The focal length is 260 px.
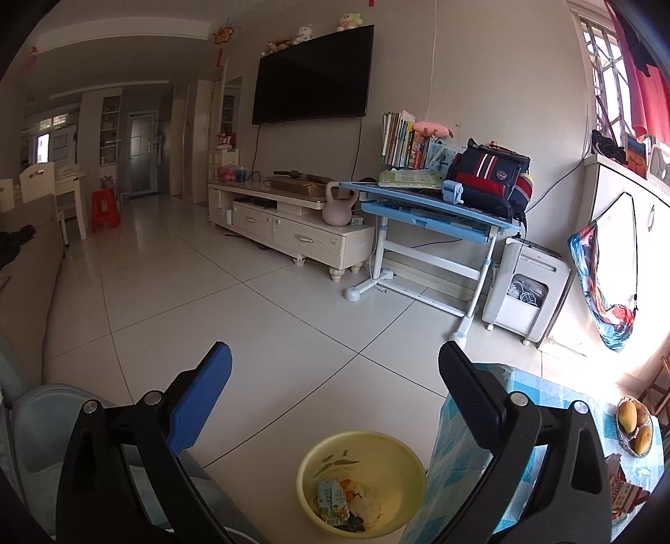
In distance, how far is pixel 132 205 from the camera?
3.458 metres

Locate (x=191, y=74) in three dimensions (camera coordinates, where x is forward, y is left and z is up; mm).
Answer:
(2589, 2140, 2969)

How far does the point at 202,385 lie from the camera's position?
0.080 m

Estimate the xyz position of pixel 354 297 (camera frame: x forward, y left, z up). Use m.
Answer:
(1.342, -0.111, -0.134)

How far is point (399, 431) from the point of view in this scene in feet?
2.138

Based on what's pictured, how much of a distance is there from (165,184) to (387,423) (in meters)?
5.146

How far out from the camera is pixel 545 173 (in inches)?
36.09

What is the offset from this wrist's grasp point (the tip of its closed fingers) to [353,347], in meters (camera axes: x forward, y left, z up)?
(0.878, -0.082, -0.271)

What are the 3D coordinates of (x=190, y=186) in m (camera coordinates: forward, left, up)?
(3.378, 2.185, 1.296)

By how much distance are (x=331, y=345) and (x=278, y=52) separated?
2.340 meters

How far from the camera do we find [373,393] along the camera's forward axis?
793 millimetres

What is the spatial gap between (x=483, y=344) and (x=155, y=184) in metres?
5.695

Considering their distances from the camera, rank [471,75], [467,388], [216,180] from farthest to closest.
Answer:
[216,180]
[471,75]
[467,388]

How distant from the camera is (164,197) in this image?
152.68 inches

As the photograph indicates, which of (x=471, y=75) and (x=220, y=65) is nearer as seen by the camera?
(x=471, y=75)

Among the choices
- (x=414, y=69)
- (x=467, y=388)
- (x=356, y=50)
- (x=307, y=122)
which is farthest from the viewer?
(x=307, y=122)

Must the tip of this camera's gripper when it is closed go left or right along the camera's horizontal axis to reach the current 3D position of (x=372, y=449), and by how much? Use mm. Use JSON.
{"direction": "right", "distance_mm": 78}

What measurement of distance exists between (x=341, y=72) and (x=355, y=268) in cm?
135.6

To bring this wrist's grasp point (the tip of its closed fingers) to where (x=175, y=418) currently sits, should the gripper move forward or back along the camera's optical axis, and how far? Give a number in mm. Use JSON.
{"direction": "back", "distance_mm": 71}

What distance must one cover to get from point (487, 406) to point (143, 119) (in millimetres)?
5826

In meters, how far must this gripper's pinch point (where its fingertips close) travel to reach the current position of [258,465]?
0.639

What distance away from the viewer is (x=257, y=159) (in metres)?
2.238

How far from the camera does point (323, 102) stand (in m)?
1.549

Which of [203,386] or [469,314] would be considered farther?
[469,314]

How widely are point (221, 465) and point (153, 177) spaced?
5399mm

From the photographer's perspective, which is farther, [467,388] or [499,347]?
[499,347]

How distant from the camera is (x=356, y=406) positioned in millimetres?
739
